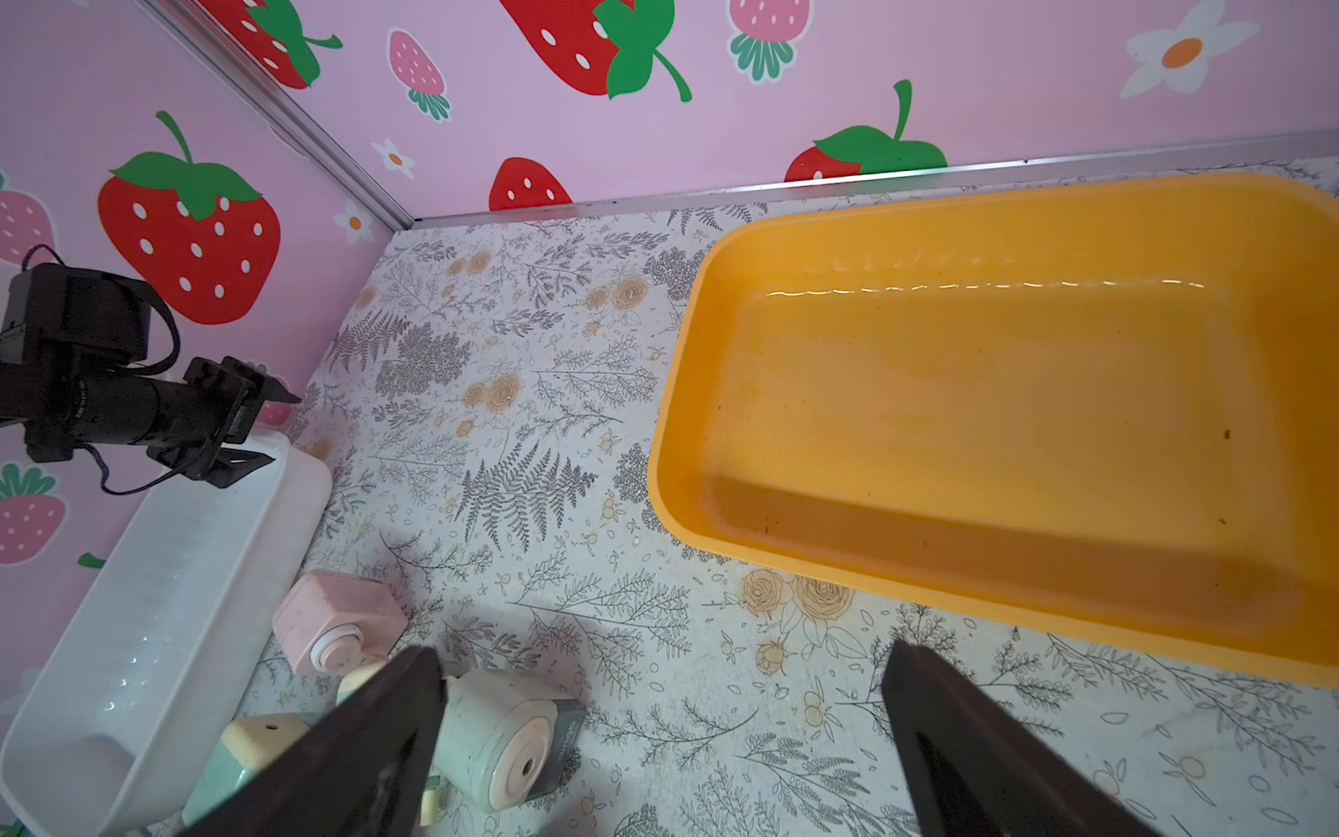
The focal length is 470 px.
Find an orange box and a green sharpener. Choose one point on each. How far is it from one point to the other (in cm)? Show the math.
Orange box: pixel (1015, 406), depth ≈ 31.9 cm
Green sharpener: pixel (499, 739), depth ≈ 27.0 cm
Offset across the image ≈ 37.7 cm
Depth offset = 31.9 - 27.0 = 4.9 cm
Distance = √(offset across the image² + depth offset²) = √(37.7² + 4.9²) = 38.0 cm
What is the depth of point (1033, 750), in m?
0.067
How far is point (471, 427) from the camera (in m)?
0.511
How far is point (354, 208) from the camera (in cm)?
73.8
